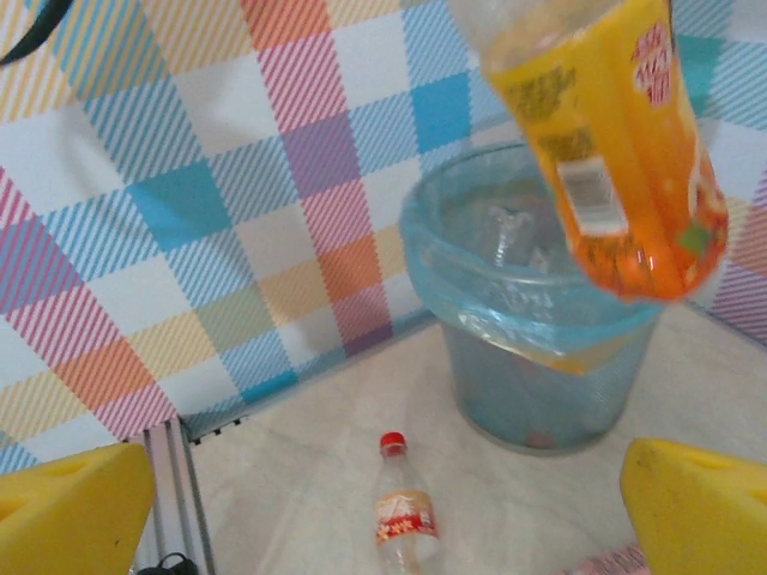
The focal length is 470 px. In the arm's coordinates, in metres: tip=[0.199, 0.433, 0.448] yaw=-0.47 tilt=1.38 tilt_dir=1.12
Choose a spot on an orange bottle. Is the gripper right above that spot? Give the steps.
Orange bottle: at (611, 156)
Going straight down, the gripper lands: below the picture
Offset right in the picture: about 0.081 m
Offset up in the picture: about 0.105 m
Picture right, in the arm's axes = (cos(yaw), sin(yaw)) = (cos(-0.47), sin(-0.47)) = (0.892, -0.453)
Picture up, in the arm's axes = (-sin(yaw), cos(yaw)) = (0.453, 0.892)
Move = offset right * picture right + offset up * picture up = 0.081 * (0.892, -0.453) + 0.105 * (0.453, 0.892) = (0.120, 0.057) m
New position = tip + move = (0.199, 0.433) + (0.120, 0.057) = (0.319, 0.490) m
Length of the move = sqrt(0.120^2 + 0.057^2) = 0.133 m
Lined up (within 0.02 m)? 0.133 >= 0.02, so no
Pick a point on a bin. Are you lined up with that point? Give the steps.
Bin: at (527, 383)
Going straight down, the gripper lands: below the picture
Offset right in the picture: about 0.103 m
Offset up in the picture: about 0.258 m
Picture right, in the arm's axes = (cos(yaw), sin(yaw)) = (cos(-0.47), sin(-0.47)) = (0.892, -0.453)
Picture up, in the arm's axes = (-sin(yaw), cos(yaw)) = (0.453, 0.892)
Move = offset right * picture right + offset up * picture up = 0.103 * (0.892, -0.453) + 0.258 * (0.453, 0.892) = (0.209, 0.183) m
New position = tip + move = (0.199, 0.433) + (0.209, 0.183) = (0.408, 0.616) m
Length of the move = sqrt(0.209^2 + 0.183^2) = 0.278 m
Lined up (within 0.02 m)? 0.278 >= 0.02, so no
